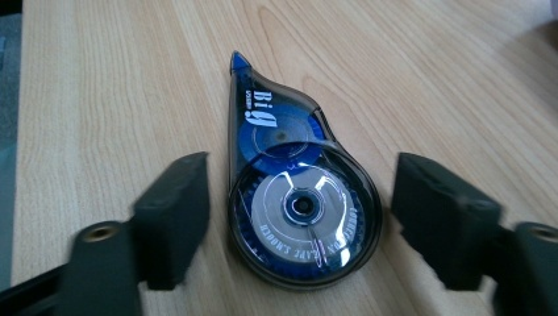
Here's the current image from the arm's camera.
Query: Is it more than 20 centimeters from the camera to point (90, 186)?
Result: no
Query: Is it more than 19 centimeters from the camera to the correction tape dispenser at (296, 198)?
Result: no
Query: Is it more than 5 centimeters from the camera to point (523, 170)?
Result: yes
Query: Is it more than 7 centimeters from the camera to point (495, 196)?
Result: yes
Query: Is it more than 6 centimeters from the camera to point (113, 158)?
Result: yes
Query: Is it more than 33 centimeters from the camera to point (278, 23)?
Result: no
